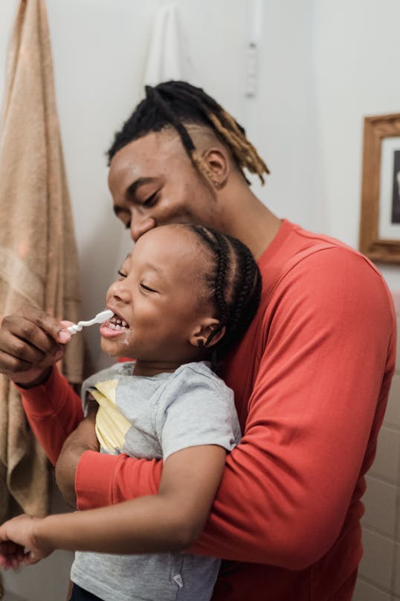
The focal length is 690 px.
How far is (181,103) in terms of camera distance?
125 centimetres

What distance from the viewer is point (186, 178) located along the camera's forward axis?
1.14 meters

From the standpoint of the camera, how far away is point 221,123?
1.25m

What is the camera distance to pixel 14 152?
4.40 ft

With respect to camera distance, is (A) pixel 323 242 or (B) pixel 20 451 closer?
(A) pixel 323 242

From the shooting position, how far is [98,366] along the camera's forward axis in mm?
1552

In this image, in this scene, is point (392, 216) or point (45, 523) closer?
point (45, 523)

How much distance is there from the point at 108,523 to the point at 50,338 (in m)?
0.34

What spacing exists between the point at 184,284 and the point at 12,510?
757 millimetres

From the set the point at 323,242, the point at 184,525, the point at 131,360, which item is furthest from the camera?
the point at 131,360

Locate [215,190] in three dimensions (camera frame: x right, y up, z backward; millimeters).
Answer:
(26, 185, -1158)

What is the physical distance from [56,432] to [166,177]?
475mm

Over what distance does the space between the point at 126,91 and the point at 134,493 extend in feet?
3.24

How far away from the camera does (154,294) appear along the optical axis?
1.00m

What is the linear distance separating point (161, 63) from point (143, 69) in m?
0.06

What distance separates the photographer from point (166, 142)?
3.78 feet

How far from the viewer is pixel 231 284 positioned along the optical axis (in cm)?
102

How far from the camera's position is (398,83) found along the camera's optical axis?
1.59 m

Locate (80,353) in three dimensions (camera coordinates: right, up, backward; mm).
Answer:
(-250, -111, -1438)

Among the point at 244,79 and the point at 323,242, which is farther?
the point at 244,79

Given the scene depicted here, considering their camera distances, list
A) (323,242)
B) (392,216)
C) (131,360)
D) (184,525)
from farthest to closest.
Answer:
1. (392,216)
2. (131,360)
3. (323,242)
4. (184,525)

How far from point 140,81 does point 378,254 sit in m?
0.69

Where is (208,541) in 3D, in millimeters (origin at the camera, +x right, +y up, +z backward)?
(10, -299, -868)
